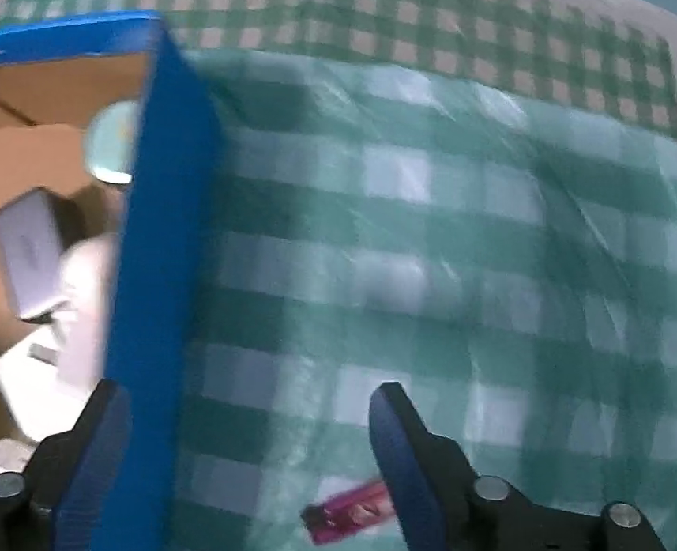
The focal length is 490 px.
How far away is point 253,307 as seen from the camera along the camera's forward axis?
25.3 centimetres

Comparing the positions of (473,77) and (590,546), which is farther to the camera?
(473,77)

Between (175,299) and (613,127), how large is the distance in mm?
281

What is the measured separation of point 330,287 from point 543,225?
0.128 meters

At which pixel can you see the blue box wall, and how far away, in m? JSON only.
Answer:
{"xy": [150, 311], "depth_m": 0.182}

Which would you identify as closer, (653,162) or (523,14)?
(653,162)

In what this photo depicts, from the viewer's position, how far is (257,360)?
25.0 centimetres

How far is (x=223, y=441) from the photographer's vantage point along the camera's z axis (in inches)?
9.61

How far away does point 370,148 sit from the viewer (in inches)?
10.38

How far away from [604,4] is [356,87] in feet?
2.114

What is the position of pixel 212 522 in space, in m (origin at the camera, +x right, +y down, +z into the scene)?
(-0.065, 0.138, 0.239)

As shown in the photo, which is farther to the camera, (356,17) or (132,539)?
(356,17)

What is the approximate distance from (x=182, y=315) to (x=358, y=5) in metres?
0.575

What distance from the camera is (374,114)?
0.870ft

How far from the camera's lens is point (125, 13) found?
152 millimetres

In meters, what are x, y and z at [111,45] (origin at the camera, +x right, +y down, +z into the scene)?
(-0.089, -0.095, 0.168)

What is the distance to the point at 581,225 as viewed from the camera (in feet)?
0.861

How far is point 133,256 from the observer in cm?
15.8

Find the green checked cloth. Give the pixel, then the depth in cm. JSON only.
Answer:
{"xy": [545, 272], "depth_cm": 25.9}
